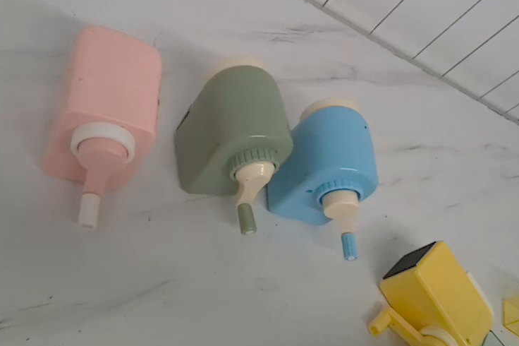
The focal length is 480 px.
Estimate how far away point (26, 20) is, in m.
0.34
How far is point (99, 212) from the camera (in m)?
0.31
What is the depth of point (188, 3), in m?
0.44
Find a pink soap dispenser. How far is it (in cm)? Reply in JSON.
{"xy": [101, 142], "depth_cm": 25.8}
